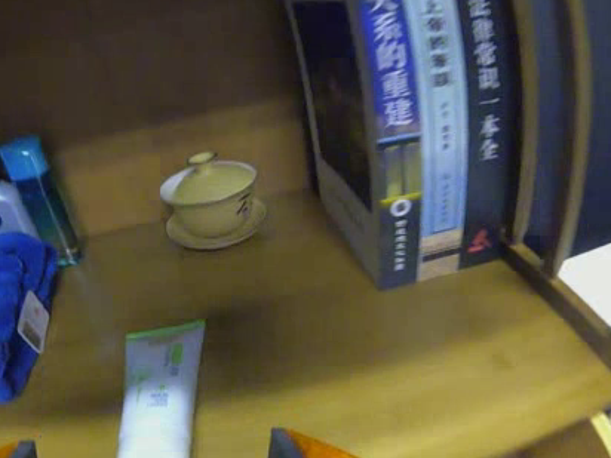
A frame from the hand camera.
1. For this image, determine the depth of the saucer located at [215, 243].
That's 0.445 meters.
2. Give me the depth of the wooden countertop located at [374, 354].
I'd say 0.315 meters.
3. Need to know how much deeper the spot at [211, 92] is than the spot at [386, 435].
by 0.228 meters
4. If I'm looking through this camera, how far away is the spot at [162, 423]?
0.235 meters from the camera.
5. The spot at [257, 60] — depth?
0.478 meters or so.
